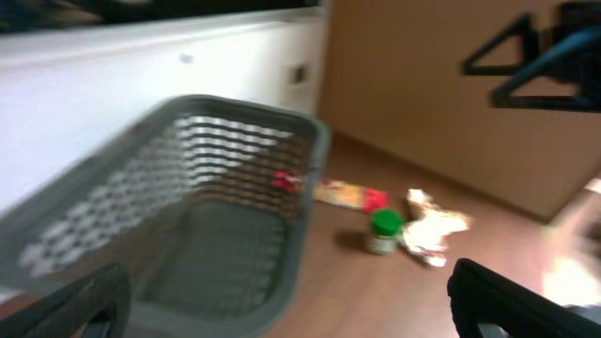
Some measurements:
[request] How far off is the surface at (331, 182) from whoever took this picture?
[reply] 812 millimetres
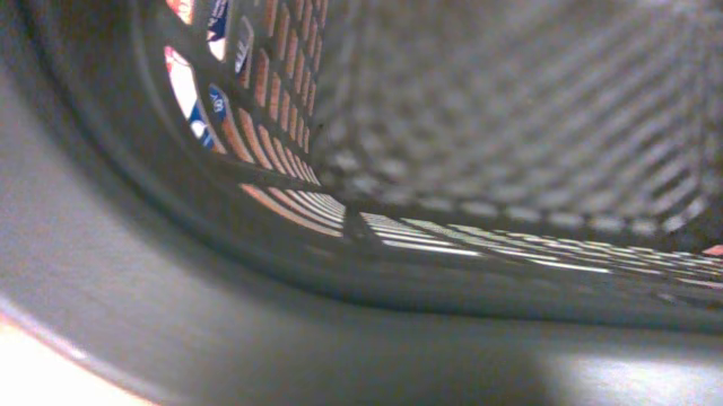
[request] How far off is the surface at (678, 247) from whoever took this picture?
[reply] 312 millimetres
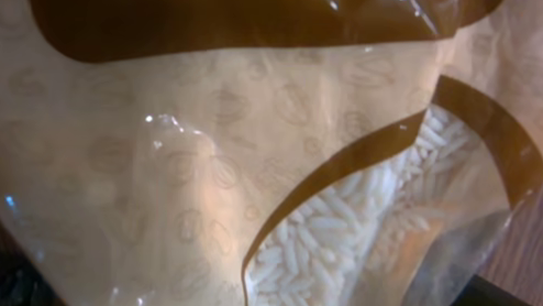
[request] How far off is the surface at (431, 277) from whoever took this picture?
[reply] 80 millimetres
